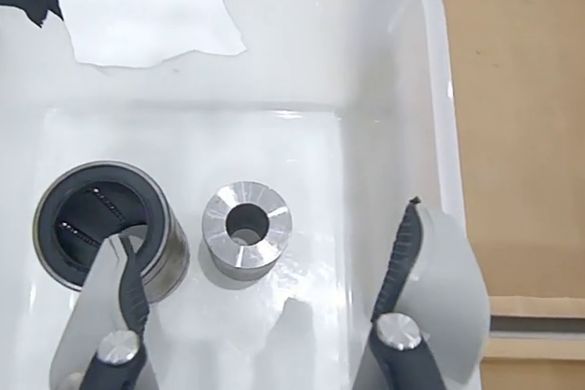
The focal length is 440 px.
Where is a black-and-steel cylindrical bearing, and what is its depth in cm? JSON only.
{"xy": [56, 235], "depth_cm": 16.3}
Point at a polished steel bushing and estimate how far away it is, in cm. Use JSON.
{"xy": [215, 220], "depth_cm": 18.4}
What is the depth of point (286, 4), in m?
0.175
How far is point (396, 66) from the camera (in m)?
0.183
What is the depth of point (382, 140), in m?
0.204
